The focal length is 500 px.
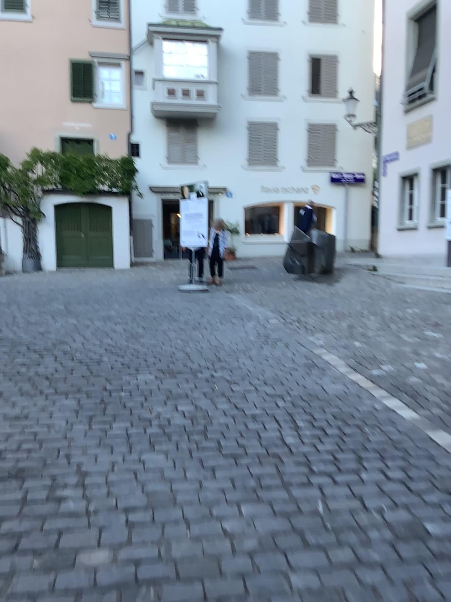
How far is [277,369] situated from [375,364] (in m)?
0.98

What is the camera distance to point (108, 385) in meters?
4.12

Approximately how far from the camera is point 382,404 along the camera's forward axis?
3.79 meters

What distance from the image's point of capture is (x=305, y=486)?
2578 mm

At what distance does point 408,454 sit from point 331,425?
1.80 feet

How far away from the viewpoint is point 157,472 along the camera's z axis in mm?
2686

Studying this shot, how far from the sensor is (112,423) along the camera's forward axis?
11.0 feet

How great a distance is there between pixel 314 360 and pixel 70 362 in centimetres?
239

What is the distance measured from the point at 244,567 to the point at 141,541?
46 centimetres

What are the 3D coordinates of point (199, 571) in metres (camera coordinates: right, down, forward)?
(-0.10, 1.07, 1.92)

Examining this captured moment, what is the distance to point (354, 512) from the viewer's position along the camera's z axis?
2.36 m

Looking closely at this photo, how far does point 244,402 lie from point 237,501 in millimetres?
1379

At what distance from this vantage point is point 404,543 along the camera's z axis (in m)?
2.14

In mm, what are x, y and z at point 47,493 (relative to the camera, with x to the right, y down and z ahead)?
(-877, 984, 2459)

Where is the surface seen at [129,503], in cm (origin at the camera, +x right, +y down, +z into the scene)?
(-46, 100, 238)

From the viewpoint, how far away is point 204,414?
3539 millimetres

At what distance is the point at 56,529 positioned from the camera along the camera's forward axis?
218cm
